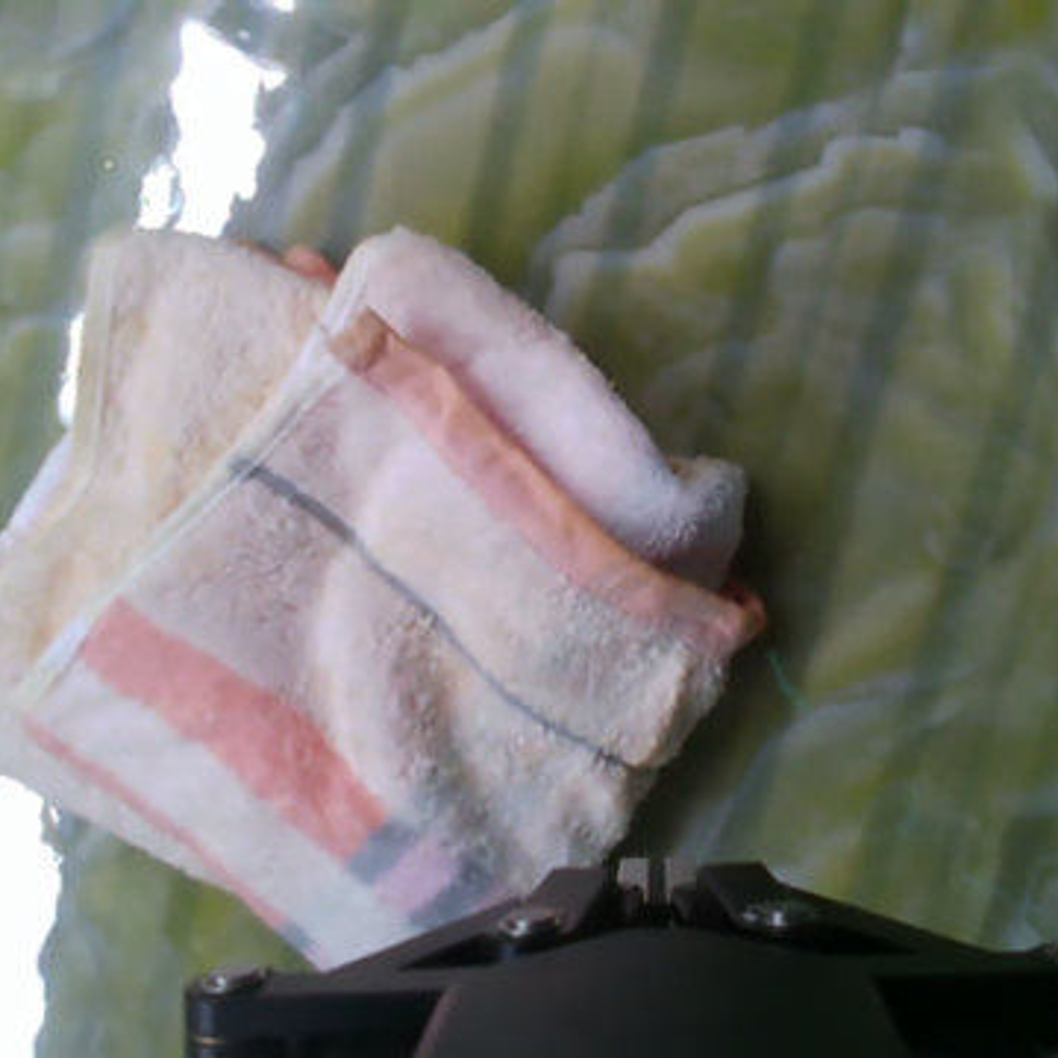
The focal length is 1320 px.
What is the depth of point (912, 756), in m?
0.386
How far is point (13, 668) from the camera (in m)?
0.362
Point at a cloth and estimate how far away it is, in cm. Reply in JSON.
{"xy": [336, 656], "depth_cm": 35.3}
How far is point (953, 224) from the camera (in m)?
0.369
